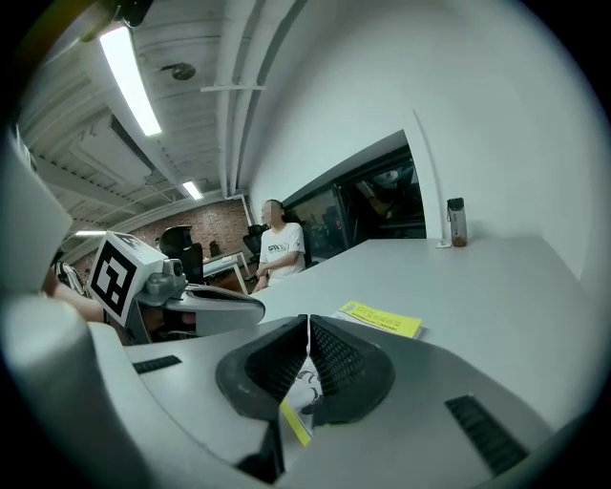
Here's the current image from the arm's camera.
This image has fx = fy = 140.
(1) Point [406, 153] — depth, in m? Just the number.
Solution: 0.8
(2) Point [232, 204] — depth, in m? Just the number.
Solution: 4.2
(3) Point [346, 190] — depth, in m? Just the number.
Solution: 1.5
